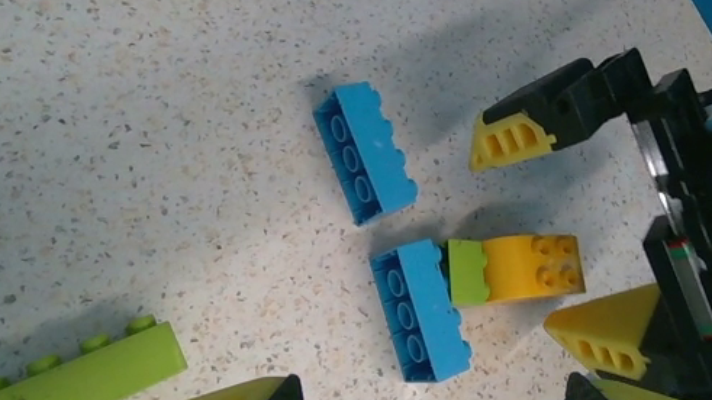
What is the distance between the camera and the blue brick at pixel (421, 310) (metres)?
That's 0.255 m.

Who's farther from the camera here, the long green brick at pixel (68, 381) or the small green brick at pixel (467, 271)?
It's the small green brick.

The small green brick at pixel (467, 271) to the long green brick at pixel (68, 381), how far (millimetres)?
Straight line: 166 mm.

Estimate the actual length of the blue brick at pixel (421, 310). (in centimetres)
Roughly 6.2 cm.

